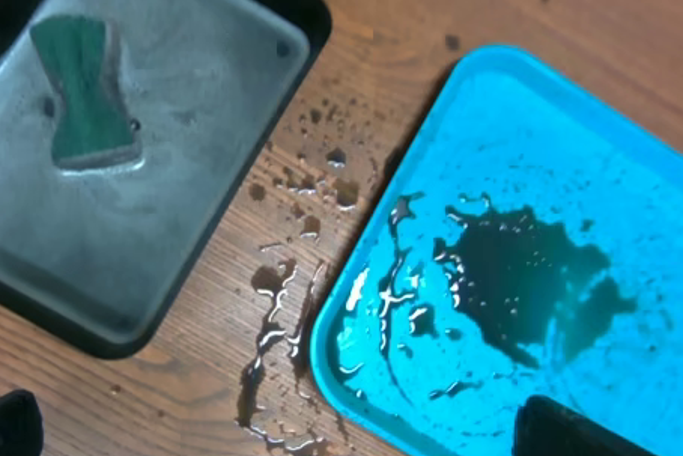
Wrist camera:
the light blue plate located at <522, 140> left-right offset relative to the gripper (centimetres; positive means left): -18.7
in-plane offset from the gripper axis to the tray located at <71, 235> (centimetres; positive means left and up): 13.0, -5.7
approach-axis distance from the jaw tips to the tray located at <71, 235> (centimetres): 20.7
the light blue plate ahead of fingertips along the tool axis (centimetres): 29.9
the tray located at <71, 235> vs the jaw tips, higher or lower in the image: higher
